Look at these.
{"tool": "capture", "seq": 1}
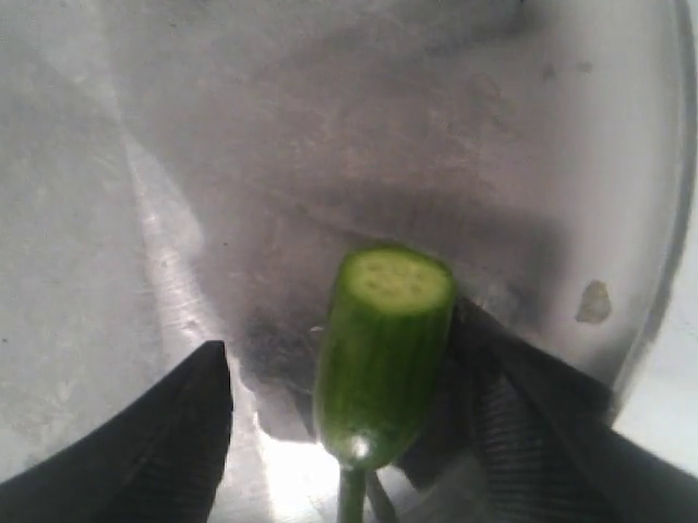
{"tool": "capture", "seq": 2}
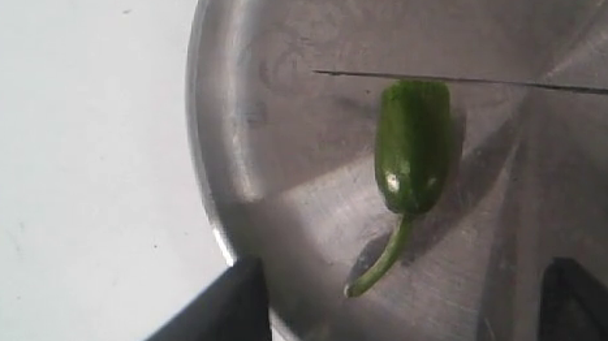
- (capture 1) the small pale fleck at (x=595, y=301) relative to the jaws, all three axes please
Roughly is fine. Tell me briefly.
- That's 5 cm to the right, 2 cm up and 0 cm forward.
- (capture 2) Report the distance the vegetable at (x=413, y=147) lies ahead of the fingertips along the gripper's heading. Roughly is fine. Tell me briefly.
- Roughly 10 cm.
